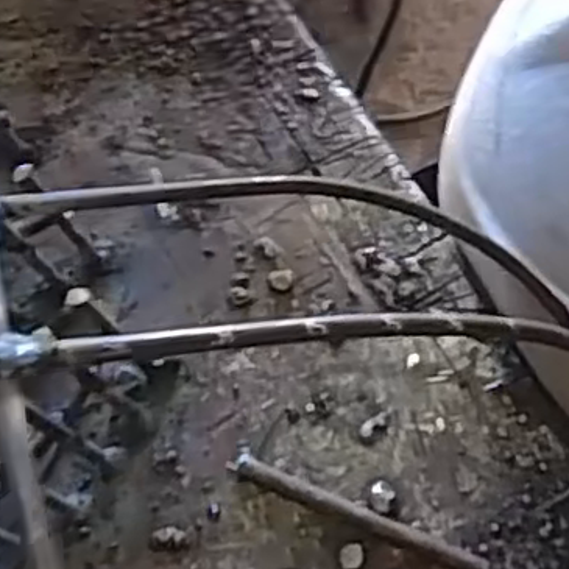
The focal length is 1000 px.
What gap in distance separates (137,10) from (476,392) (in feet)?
0.700

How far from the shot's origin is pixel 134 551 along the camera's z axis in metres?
0.346

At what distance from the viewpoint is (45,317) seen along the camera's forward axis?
37.5 cm

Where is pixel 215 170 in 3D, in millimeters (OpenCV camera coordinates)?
(-27, -46, 397)

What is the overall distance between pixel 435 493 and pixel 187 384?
0.312 ft

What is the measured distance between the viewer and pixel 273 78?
1.338 ft

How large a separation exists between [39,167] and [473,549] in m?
0.219

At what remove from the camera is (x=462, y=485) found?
1.147 feet

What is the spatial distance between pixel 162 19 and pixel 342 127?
93 mm

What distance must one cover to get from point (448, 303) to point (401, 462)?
0.062 meters

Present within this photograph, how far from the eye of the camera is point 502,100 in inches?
12.76

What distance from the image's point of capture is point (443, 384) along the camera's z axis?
362mm

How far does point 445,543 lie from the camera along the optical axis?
34.1 cm

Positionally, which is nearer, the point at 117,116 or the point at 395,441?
the point at 395,441

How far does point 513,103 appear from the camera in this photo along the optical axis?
12.52 inches

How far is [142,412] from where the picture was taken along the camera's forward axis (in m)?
0.362

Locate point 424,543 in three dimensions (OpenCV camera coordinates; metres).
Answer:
(0.047, 0.085, 0.342)

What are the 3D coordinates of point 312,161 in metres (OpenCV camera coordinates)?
(0.011, -0.049, 0.395)

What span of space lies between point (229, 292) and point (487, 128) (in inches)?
4.46
